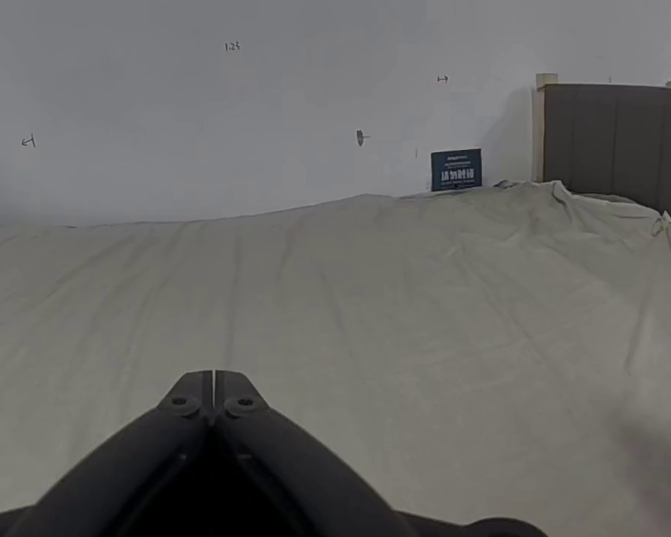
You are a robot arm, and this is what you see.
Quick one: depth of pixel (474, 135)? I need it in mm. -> About 1260 millimetres.
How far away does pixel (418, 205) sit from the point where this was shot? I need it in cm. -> About 111.4 centimetres.
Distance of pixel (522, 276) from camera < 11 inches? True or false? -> False.
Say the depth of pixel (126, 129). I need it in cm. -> About 103.4 centimetres.
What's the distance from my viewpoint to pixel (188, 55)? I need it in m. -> About 0.997 metres.
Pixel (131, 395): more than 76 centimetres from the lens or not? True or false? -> False.
